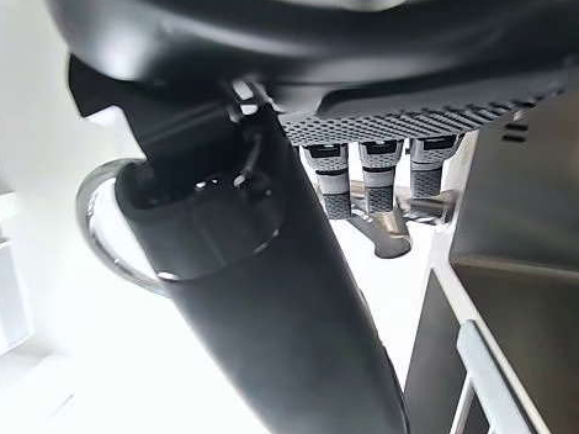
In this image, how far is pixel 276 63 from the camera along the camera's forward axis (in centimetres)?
5.1

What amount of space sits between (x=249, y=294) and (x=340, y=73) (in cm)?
3.6

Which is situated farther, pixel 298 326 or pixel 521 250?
pixel 521 250

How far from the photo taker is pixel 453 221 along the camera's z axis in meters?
0.346

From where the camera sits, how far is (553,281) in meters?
0.332

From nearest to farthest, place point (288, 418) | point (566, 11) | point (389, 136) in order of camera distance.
point (566, 11) → point (288, 418) → point (389, 136)

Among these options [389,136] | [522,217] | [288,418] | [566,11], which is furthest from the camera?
[522,217]

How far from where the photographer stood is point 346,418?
0.069 metres

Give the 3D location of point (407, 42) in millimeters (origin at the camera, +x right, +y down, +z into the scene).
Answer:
(15, -22, 48)

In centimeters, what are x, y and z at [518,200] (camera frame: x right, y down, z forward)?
(21.0, -1.6, 32.3)

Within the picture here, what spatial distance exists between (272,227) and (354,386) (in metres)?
0.035

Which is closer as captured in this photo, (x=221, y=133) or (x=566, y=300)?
(x=221, y=133)

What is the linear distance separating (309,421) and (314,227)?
39mm

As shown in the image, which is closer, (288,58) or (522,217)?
(288,58)

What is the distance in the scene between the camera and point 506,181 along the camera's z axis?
0.322 meters

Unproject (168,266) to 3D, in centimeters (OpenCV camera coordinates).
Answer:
(-1.9, 0.8, 5.9)

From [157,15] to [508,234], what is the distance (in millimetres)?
366

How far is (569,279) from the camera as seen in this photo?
1.076 ft

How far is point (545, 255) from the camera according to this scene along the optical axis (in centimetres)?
32.9

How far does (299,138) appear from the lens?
0.089 m

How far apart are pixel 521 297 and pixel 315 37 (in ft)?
1.232

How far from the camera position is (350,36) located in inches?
1.87

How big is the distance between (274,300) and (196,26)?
4.0 cm
